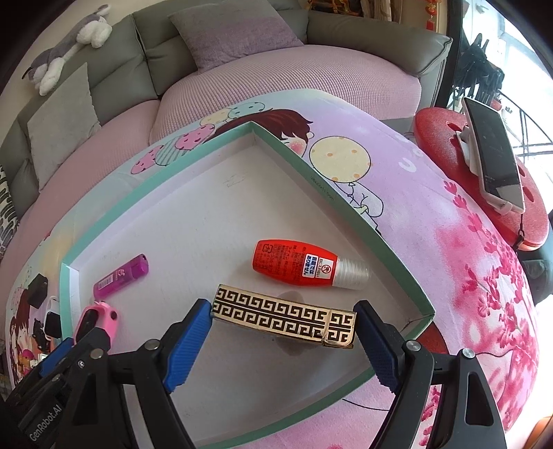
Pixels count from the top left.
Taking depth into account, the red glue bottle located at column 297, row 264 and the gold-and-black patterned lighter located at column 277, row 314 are 3.5 cm apart.
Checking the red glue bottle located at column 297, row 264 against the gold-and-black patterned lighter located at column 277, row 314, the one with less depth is the gold-and-black patterned lighter.
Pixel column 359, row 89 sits 39.5 cm from the camera.
